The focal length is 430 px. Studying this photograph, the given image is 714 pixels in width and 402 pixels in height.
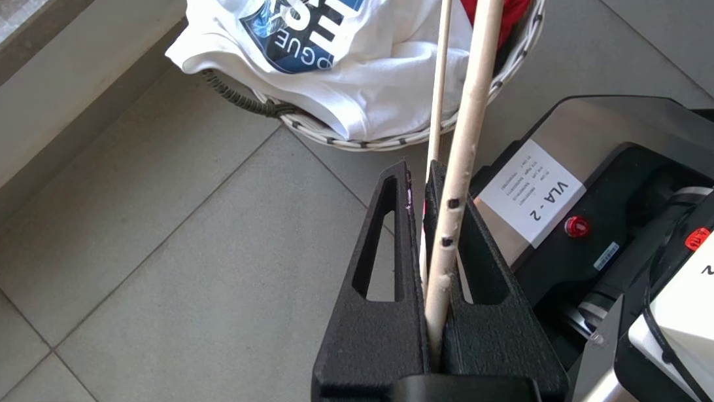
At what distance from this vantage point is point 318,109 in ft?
1.579

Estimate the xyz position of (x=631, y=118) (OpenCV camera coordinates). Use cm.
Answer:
(35.3, -10.6, 52.7)

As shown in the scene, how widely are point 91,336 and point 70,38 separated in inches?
20.46

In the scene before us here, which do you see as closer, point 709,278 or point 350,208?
point 709,278

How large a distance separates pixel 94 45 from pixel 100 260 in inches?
15.15

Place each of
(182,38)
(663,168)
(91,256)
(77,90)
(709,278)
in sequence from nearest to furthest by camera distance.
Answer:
(709,278), (182,38), (663,168), (77,90), (91,256)

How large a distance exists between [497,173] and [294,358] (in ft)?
1.643

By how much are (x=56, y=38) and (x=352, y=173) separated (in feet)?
1.588

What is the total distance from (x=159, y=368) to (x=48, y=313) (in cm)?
23.0

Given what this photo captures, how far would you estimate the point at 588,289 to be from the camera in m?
0.533

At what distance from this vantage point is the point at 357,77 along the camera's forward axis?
0.425m

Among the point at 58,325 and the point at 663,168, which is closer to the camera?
the point at 663,168

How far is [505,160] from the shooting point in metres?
0.542

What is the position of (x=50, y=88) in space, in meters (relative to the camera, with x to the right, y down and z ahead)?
(-0.471, -0.174, 0.677)

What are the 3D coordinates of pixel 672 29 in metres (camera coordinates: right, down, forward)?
(0.595, -0.322, 0.763)

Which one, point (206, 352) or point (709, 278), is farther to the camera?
point (206, 352)

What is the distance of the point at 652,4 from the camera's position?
0.768m

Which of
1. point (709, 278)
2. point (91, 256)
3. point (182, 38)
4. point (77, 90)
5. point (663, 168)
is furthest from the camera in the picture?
point (91, 256)

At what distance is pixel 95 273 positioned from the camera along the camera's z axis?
2.675ft

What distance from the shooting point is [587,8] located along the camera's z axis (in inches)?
30.60

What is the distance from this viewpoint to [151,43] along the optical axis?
0.757 m

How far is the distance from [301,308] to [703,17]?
928 millimetres

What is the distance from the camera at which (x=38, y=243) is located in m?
0.821
